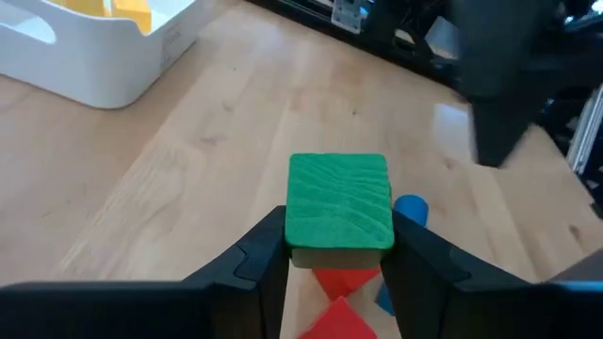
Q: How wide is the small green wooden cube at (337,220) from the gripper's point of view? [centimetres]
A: 3.0
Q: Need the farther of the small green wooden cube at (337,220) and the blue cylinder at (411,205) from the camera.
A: blue cylinder
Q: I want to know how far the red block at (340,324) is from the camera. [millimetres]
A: 170
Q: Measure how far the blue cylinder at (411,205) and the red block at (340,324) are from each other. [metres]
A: 0.127
